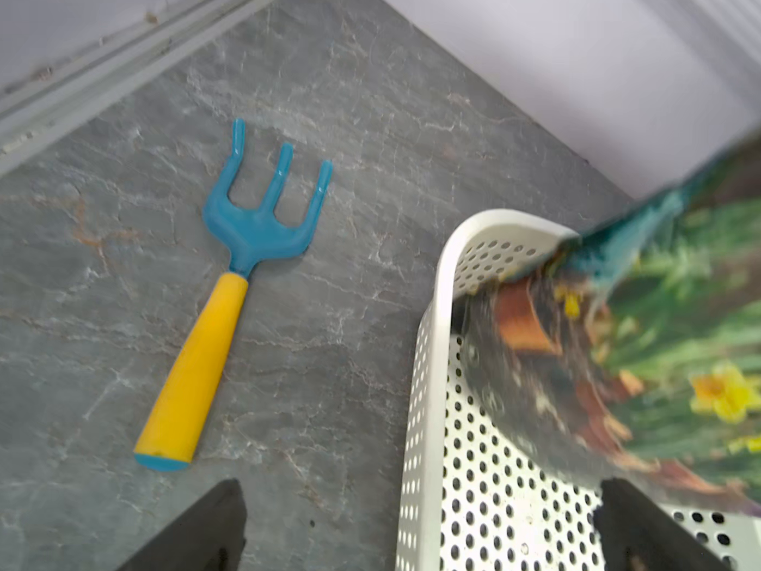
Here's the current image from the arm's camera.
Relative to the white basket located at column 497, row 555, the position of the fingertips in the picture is higher.
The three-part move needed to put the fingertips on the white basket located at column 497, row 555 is 5.3cm to the right, 16.5cm down and 7.9cm forward.
